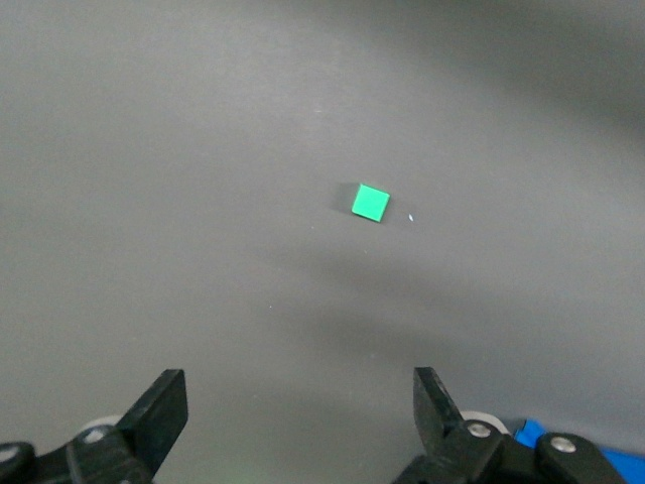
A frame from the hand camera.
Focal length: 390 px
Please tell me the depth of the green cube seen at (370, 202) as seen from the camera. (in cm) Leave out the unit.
49.2

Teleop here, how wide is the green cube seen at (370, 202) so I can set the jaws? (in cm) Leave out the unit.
3.9

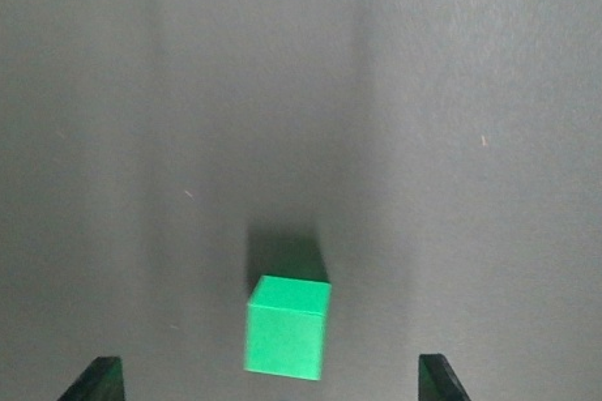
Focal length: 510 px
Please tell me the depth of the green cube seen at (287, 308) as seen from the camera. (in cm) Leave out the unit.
22.7

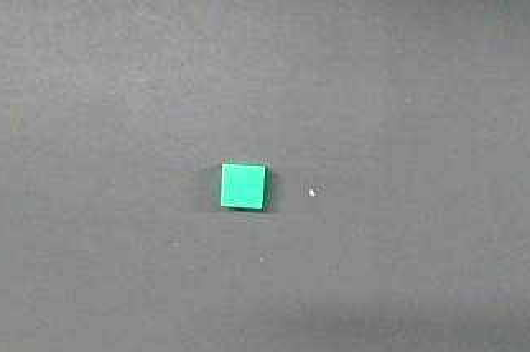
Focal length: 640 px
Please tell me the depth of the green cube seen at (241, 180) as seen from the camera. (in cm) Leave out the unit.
54.9

